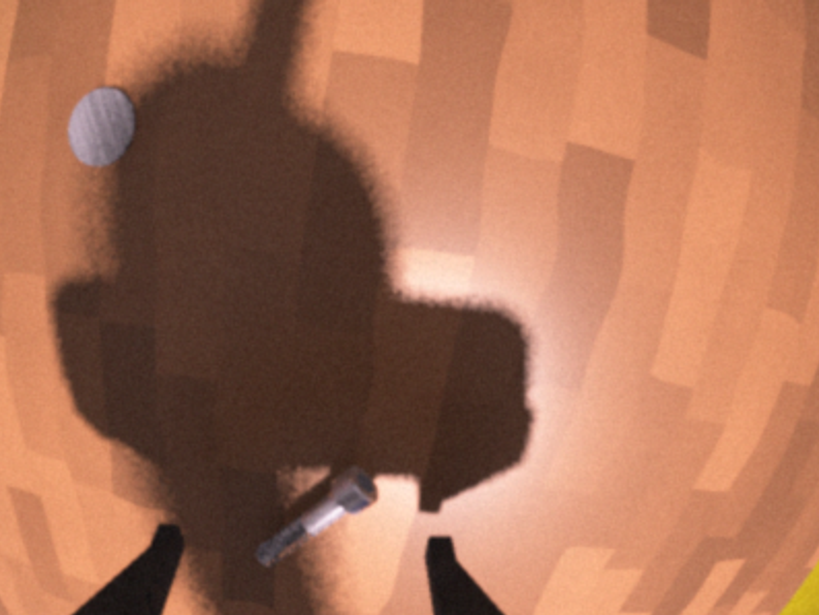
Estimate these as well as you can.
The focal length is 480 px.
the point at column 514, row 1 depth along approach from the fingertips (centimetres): 2.3
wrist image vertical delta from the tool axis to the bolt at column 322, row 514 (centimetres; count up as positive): 0.5
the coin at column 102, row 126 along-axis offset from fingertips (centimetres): 2.7
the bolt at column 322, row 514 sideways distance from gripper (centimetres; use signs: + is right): 0.6
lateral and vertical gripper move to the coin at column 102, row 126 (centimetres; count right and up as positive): [-5.1, 11.2]
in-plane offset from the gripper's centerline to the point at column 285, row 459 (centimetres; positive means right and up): [-0.5, 1.7]
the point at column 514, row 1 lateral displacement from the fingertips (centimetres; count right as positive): 5.3
